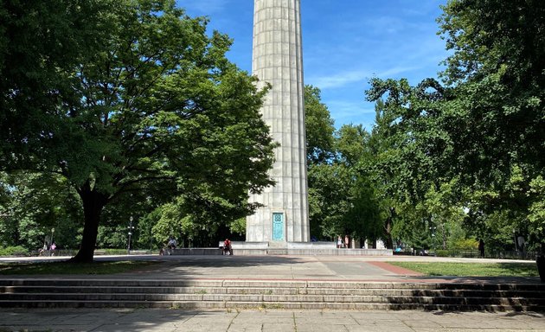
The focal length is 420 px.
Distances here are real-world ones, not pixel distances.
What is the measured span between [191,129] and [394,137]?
899 cm

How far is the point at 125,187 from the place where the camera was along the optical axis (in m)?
21.9

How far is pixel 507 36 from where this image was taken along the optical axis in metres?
10.6

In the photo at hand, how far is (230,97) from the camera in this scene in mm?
19703

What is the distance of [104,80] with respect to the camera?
18.2 m

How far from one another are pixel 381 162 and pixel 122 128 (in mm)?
11056

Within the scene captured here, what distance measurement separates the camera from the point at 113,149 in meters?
14.7

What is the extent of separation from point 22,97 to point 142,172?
36.1ft

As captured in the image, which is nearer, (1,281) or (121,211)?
(1,281)

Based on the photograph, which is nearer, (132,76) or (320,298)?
(320,298)

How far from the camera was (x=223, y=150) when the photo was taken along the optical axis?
57.5 feet

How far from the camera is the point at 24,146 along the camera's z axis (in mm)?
10781

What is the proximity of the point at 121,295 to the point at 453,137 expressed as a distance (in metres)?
9.36

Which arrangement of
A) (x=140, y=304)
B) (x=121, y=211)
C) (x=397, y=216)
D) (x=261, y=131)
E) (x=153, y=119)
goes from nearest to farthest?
(x=140, y=304), (x=153, y=119), (x=261, y=131), (x=121, y=211), (x=397, y=216)

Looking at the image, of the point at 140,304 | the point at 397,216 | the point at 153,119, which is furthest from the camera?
the point at 397,216

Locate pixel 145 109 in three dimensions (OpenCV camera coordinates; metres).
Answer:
(-5.43, -2.43, 17.81)

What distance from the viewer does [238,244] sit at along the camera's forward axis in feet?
105

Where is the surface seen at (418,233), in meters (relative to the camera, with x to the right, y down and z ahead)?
(24.49, 11.41, 69.88)

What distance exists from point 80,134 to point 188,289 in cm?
522

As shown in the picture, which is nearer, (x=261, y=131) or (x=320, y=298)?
(x=320, y=298)

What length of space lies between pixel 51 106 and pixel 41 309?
5.50m

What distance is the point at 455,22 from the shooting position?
79.5 ft

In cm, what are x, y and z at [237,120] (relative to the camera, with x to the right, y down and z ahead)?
(-166, -215, 1967)
